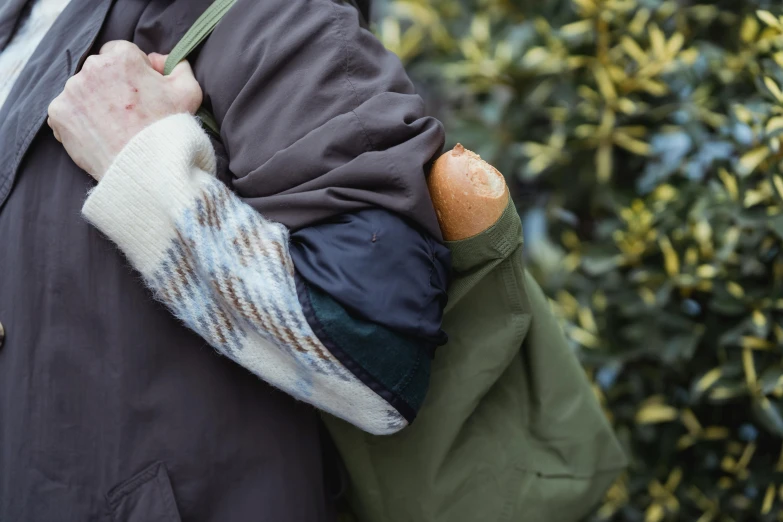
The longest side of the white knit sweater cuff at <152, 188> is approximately 9.3 centimetres.
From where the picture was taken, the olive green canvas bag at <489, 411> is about 92.7 centimetres away.
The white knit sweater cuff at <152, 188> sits 77.8 centimetres from the camera.
